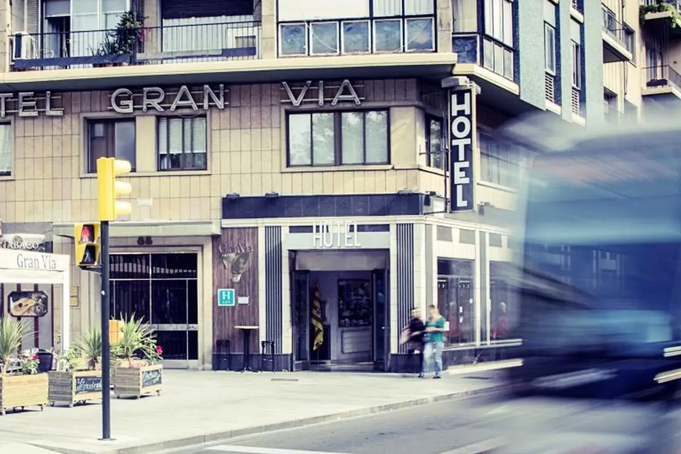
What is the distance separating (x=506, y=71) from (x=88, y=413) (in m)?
17.8

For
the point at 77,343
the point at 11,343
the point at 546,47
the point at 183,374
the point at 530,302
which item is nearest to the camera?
the point at 530,302

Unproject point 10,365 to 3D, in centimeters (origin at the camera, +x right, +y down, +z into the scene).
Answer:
(-517, 216, 1577)

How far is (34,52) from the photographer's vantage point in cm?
2823

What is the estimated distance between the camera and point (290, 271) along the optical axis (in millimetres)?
26687

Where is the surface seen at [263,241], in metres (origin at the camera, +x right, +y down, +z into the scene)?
(-1.99, 0.38, 26.60)

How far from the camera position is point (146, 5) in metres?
28.4

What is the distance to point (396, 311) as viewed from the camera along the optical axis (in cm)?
2639

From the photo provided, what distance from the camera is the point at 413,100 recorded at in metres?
26.6

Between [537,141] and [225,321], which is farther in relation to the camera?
[225,321]

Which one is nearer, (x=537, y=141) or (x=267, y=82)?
(x=537, y=141)

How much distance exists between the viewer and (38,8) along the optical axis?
28834 millimetres

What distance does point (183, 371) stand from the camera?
26266mm

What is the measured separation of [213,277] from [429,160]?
643 cm

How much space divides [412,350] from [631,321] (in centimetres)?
1713

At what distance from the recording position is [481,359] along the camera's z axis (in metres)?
30.1

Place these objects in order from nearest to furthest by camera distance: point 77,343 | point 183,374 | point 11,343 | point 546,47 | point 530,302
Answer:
1. point 530,302
2. point 11,343
3. point 77,343
4. point 183,374
5. point 546,47

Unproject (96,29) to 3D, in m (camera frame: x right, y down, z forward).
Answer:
(-6.72, -5.41, 28.42)

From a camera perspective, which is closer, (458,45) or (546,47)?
(458,45)

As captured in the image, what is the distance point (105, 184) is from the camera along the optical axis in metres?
12.3

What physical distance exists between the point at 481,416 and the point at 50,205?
610 inches

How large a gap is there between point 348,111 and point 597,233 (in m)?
17.5

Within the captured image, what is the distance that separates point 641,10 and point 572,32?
956cm
